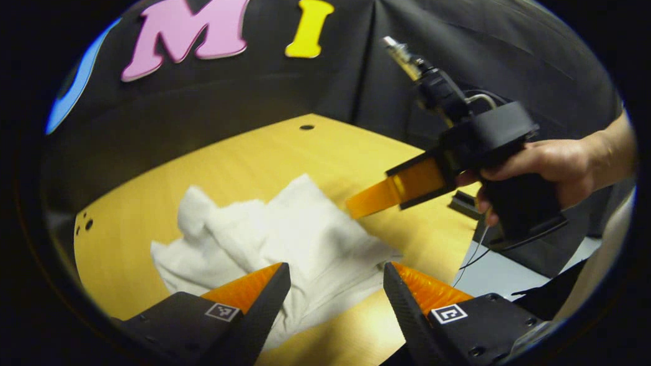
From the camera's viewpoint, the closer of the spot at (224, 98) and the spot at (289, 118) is the spot at (224, 98).
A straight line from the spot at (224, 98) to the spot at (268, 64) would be 18.4 cm long.
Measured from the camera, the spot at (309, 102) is 72.8 cm away.
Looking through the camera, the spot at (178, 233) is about 29.8 cm away.
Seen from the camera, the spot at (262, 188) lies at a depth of 41.9 cm.
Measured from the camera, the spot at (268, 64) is 49.9 cm away.
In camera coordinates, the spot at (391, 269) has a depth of 12.3 cm.
